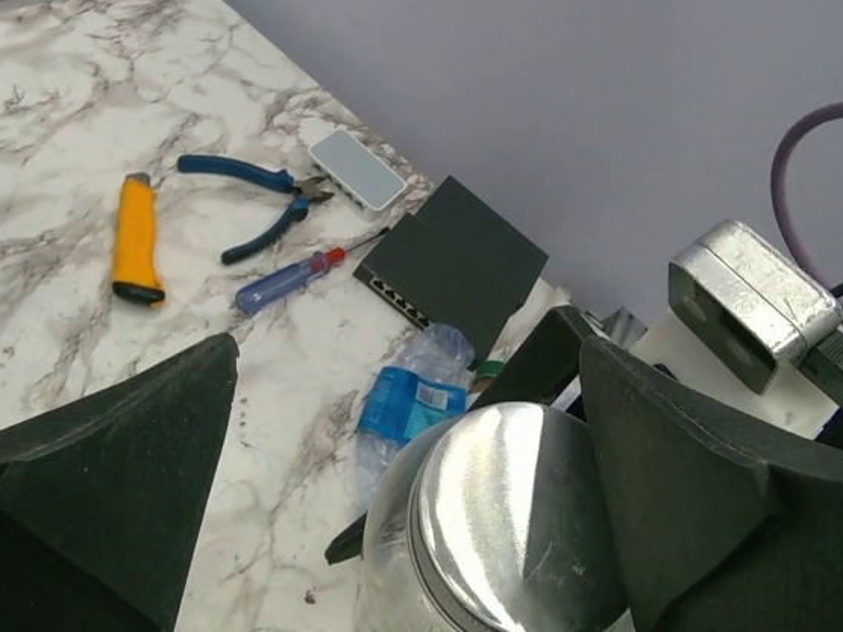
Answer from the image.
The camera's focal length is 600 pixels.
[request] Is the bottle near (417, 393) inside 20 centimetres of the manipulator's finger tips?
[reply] Nope.
